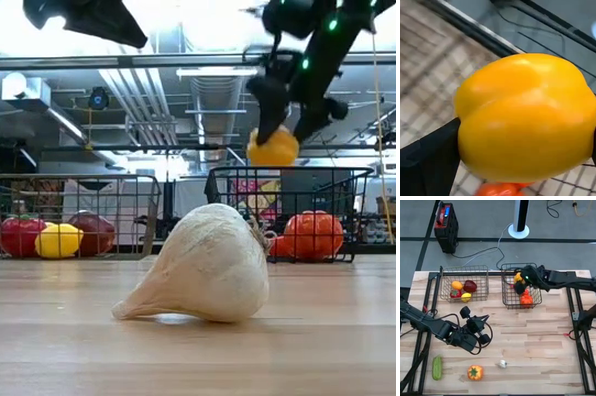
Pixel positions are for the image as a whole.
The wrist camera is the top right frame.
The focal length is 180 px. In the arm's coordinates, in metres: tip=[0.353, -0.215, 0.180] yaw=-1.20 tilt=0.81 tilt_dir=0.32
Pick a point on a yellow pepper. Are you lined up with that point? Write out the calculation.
Yellow pepper: at (527, 117)
Where the gripper would land if it went straight down: (530, 127)
Error right in the image ≈ -0.006 m
Error up in the image ≈ -0.004 m
Image right, in the arm's axes = (cos(yaw), sin(yaw)) = (cos(-1.20), sin(-1.20)) = (0.362, -0.932)
Image up, in the arm's axes = (-sin(yaw), cos(yaw)) = (0.932, 0.362)
Move = error right * image right + error up * image up = -0.006 * (0.362, -0.932) + (-0.004) * (0.932, 0.362) = (-0.006, 0.004) m
New position = tip + move = (0.353, -0.215) + (-0.006, 0.004) = (0.347, -0.211) m
Distance to move = sqrt((-0.006)^2 + 0.004^2) = 0.007 m
Lined up (within 0.02 m)? 0.007 < 0.02, so yes
